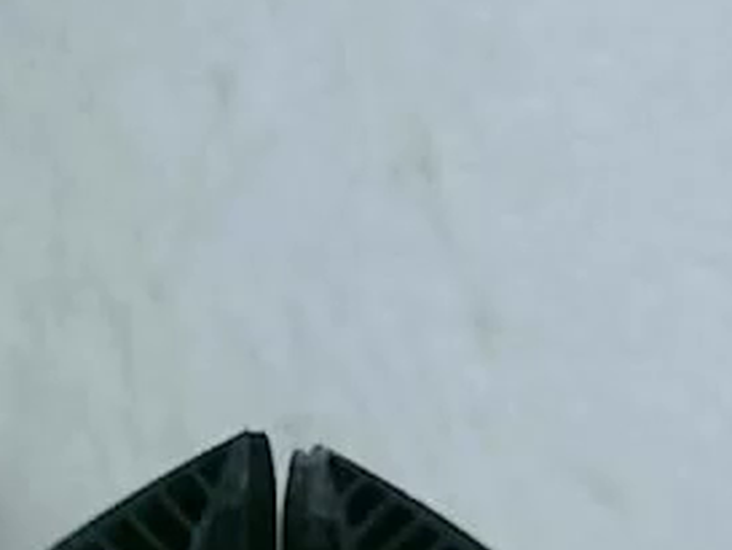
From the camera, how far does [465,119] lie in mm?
237

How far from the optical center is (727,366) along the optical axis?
0.717ft

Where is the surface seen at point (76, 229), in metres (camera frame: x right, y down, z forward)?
(-0.052, -0.008, 0.219)

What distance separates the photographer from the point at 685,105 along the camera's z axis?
9.56 inches

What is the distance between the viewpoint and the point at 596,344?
0.22 meters

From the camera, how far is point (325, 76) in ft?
0.78

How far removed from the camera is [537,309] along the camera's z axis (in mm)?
220

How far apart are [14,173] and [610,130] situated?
11.4 centimetres

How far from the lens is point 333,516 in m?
0.12

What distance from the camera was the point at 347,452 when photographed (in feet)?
0.67

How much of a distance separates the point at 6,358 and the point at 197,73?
0.07 metres

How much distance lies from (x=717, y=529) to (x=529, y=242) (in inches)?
2.41

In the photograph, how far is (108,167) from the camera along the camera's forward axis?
8.86 inches

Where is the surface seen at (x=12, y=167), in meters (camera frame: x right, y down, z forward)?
(-0.065, -0.020, 0.223)

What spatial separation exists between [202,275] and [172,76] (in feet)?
0.14

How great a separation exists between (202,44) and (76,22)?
2.5 cm

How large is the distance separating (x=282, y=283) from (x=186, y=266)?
0.02 meters

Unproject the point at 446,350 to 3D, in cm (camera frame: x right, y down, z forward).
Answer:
(1.4, 1.3, 21.5)
